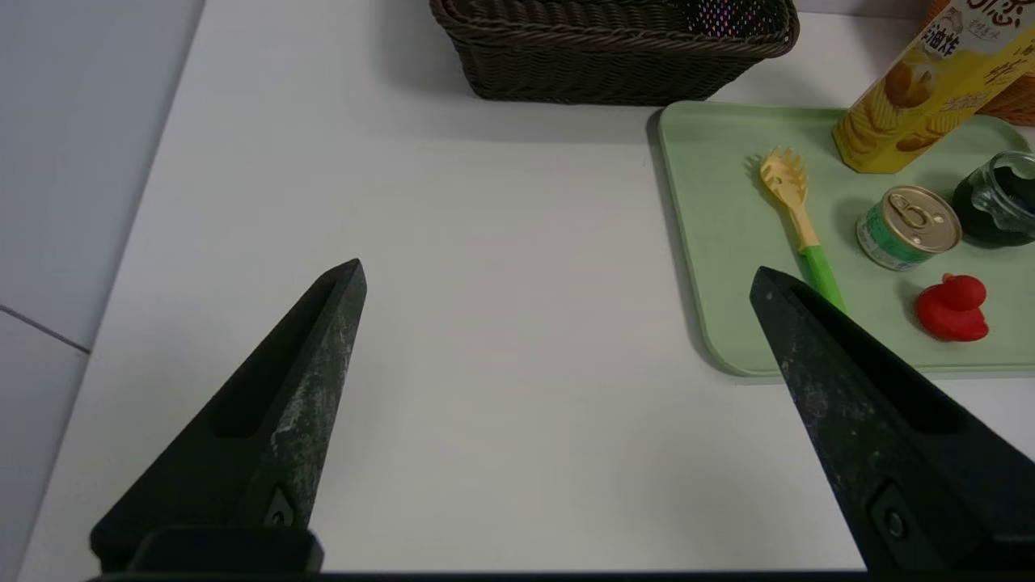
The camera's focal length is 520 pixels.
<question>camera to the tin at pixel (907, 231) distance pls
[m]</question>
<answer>About 0.409 m</answer>
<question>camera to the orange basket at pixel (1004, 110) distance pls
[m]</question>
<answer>About 0.513 m</answer>
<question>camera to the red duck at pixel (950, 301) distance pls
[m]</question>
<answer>About 0.393 m</answer>
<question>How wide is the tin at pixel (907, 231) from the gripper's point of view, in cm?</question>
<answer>About 7.7 cm</answer>
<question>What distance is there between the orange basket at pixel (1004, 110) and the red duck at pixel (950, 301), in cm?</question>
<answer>About 27.2 cm</answer>
